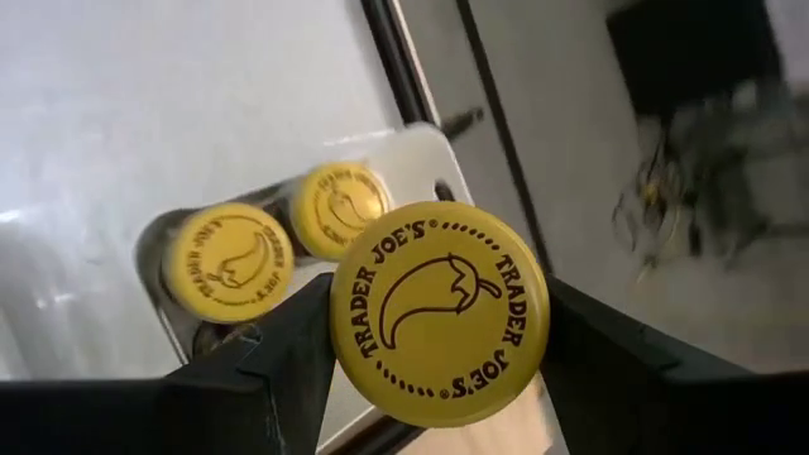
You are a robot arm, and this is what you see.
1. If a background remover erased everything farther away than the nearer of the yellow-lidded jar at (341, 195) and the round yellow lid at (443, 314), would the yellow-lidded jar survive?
No.
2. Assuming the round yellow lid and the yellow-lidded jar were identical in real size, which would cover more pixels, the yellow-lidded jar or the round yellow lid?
The round yellow lid.
